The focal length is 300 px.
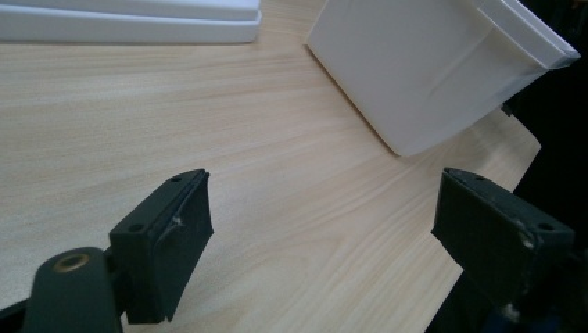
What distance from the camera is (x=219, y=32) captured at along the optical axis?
1.000 feet

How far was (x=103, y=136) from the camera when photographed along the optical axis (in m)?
0.203

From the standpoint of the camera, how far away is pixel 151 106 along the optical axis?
0.768 ft

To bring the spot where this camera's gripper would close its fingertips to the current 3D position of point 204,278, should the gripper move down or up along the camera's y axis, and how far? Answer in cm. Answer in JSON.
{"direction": "down", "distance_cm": 5.9}

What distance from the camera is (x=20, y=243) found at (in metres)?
0.151

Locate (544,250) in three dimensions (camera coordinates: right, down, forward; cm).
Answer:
(5.3, 1.8, 6.3)

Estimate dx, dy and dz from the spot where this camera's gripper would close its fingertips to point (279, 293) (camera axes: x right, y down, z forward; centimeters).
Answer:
(-1.9, 7.4, 7.9)

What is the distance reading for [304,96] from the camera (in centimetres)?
32.8

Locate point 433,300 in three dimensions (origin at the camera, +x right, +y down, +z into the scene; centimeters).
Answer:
(11.2, 10.8, 24.1)

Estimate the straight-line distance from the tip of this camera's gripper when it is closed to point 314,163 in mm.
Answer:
162

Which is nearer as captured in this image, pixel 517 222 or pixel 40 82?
pixel 517 222

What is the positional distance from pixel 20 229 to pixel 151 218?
0.140 meters

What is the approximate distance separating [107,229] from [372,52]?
0.282 metres

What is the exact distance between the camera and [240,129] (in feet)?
0.855

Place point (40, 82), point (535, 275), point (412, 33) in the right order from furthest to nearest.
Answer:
point (412, 33)
point (40, 82)
point (535, 275)

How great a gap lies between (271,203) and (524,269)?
7.01 inches

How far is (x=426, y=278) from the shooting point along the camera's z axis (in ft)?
0.825

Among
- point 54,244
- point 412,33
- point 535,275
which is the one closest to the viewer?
point 535,275

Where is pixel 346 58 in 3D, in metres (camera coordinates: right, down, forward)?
(0.059, -0.122, 0.340)

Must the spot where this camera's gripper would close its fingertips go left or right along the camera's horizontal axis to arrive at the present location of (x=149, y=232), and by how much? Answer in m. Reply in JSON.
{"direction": "left", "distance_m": 0.040}

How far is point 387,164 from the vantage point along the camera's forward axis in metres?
0.322

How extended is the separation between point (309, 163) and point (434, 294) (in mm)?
151

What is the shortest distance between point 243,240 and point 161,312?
13.5cm

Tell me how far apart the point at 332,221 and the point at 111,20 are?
23.8 cm

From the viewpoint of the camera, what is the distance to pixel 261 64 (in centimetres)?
32.9

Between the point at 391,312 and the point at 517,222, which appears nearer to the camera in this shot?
the point at 517,222

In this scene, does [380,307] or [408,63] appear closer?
[380,307]
